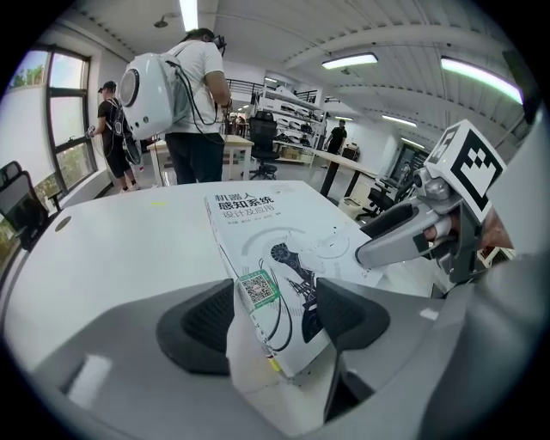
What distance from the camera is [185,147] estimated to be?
62.7 centimetres

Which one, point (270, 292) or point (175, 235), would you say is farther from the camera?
point (175, 235)

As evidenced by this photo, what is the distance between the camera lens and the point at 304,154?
3.706 metres

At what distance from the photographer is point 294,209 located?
238 mm

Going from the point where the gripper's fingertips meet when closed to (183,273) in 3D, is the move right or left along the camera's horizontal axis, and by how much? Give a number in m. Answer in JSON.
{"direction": "left", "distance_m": 0.109}

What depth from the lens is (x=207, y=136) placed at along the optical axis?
0.629 meters

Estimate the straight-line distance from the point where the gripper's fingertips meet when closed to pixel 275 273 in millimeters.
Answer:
20

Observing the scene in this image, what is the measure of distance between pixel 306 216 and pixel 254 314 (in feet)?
0.569

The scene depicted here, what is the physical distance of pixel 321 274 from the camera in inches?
5.20

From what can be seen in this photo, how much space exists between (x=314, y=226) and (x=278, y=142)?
3.446 metres

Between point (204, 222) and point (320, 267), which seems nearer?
point (320, 267)

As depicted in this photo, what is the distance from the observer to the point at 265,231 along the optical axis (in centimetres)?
17.9

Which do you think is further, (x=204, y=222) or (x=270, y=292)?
(x=204, y=222)

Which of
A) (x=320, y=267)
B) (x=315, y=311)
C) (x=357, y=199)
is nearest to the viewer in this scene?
(x=315, y=311)

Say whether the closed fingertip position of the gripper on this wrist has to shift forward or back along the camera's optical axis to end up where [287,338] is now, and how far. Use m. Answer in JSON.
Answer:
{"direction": "back", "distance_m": 0.029}

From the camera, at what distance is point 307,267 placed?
13.9 centimetres

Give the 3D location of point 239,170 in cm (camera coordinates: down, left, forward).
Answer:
(-98.9, 70.2, 255.3)

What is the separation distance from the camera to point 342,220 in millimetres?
242

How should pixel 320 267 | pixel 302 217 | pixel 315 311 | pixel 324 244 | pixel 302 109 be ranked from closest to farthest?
pixel 315 311 → pixel 320 267 → pixel 324 244 → pixel 302 217 → pixel 302 109

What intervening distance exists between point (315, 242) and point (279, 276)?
7.5 centimetres

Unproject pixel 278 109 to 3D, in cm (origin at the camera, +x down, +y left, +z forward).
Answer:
(-273.2, -14.2, 269.4)

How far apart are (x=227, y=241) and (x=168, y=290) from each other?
87mm

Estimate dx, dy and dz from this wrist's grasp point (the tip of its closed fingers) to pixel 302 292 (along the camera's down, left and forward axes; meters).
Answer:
(0.020, -0.021, 0.005)

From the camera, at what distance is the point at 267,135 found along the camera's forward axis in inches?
79.58

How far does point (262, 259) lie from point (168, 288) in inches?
4.28

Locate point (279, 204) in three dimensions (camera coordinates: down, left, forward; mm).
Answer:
(-25, -12, 239)

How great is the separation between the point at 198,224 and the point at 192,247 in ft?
0.154
